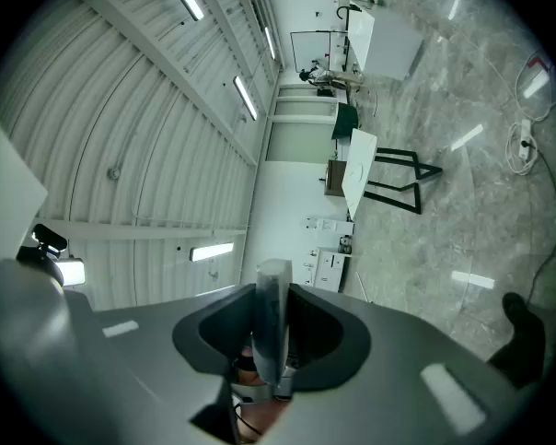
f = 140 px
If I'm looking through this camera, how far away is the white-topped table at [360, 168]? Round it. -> 4 ft
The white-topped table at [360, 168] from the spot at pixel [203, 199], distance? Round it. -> 8 ft
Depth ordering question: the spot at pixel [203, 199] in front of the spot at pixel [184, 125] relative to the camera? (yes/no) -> no
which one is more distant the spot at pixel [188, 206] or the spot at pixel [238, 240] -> the spot at pixel [238, 240]
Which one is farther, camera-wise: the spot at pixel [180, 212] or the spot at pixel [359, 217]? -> the spot at pixel [359, 217]
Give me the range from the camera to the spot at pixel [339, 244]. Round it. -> 12 ft
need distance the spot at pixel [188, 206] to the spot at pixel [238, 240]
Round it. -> 7 ft
